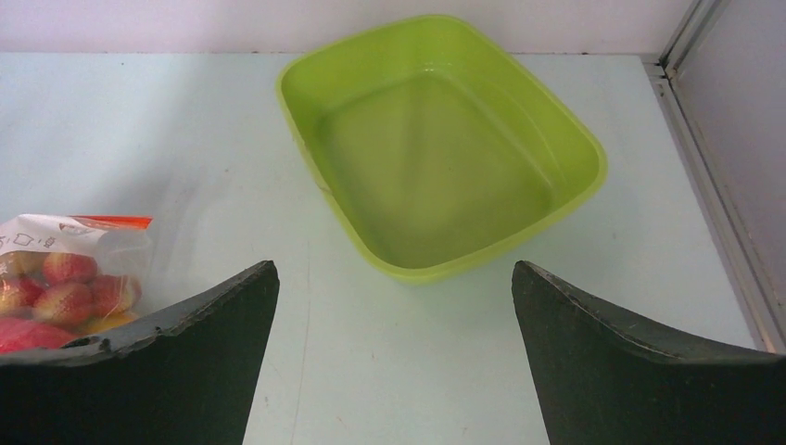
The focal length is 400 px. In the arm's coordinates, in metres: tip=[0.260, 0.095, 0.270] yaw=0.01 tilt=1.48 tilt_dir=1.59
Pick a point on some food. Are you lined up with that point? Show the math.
Food: pixel (67, 266)
Where the gripper would land if lowered straight down: (421, 399)
Gap right in the image ≈ -0.289 m
Gap up in the image ≈ 0.087 m
Image right, in the arm's axes = (cos(yaw), sin(yaw)) = (cos(0.01), sin(0.01)) = (1.000, 0.010)
Image up, in the arm's axes = (-sin(yaw), cos(yaw)) = (-0.010, 1.000)
Move = gap right × image right + gap up × image up = -0.289 × (1.000, 0.010) + 0.087 × (-0.010, 1.000) = (-0.290, 0.084) m
New position = tip + move = (0.260, 0.095) + (-0.290, 0.084) = (-0.030, 0.179) m
Length of the move = √((-0.290)² + 0.084²) = 0.302 m
Lined up (within 0.02 m)? 0.302 ≥ 0.02, so no
